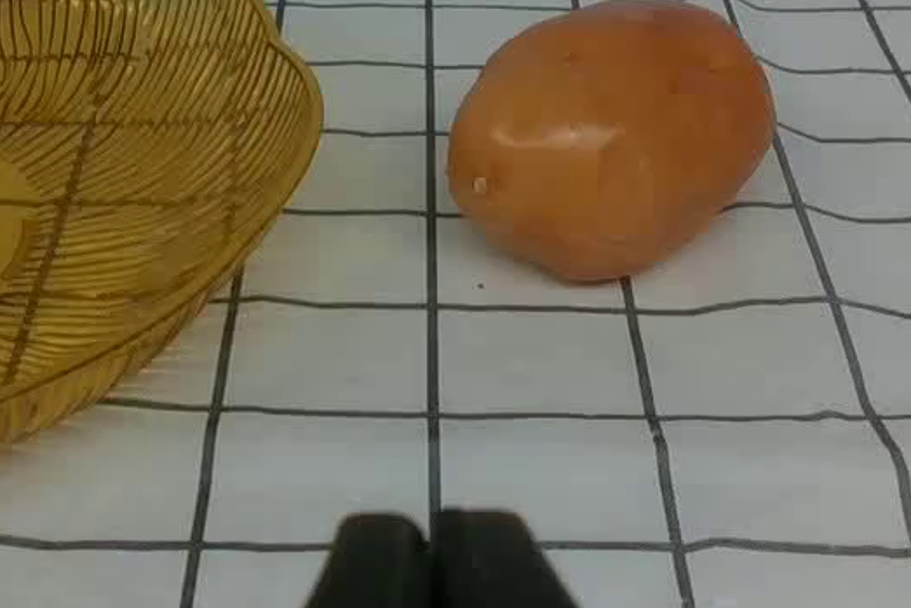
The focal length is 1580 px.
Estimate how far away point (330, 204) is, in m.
0.411
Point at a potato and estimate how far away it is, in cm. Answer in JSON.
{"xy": [610, 140], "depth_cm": 35.6}
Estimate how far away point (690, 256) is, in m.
0.394
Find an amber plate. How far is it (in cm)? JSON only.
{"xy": [209, 89], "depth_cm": 42.6}
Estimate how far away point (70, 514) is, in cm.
31.9
